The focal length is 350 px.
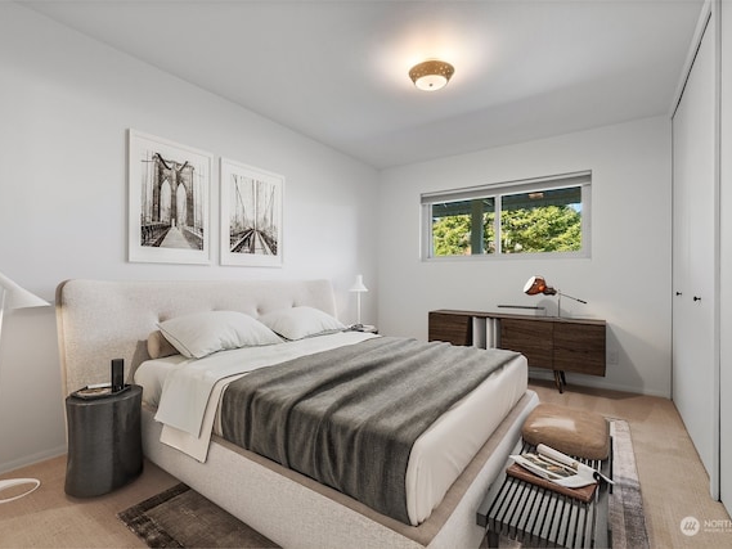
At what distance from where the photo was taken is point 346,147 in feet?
13.7

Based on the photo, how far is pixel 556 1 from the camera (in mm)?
1934

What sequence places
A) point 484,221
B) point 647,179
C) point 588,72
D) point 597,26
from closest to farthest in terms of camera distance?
1. point 597,26
2. point 588,72
3. point 647,179
4. point 484,221

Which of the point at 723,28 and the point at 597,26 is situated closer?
the point at 723,28

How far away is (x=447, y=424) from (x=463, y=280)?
3175mm

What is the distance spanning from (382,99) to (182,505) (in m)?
3.08

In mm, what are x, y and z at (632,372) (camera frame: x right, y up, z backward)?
(2551, -936, -3413)

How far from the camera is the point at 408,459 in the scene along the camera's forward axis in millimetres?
1126

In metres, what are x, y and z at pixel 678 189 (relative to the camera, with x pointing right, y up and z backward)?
(2.60, 0.71, -2.97)

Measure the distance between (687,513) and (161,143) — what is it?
3.78 metres

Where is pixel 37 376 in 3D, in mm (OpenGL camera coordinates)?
(-1931, -598, -2077)

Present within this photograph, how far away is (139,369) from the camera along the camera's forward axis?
2.19 metres

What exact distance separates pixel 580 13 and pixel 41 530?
12.1ft

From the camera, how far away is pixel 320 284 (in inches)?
149

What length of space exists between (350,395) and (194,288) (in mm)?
1718

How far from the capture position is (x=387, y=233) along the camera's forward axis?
4.98 metres

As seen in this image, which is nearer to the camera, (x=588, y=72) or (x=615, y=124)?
(x=588, y=72)

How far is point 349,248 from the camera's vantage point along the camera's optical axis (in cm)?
451

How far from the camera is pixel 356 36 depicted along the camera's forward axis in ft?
7.25

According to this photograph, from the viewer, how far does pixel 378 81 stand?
2.73 metres

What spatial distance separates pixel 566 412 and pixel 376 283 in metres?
3.29

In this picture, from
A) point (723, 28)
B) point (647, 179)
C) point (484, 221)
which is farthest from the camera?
point (484, 221)

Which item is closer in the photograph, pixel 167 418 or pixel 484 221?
pixel 167 418
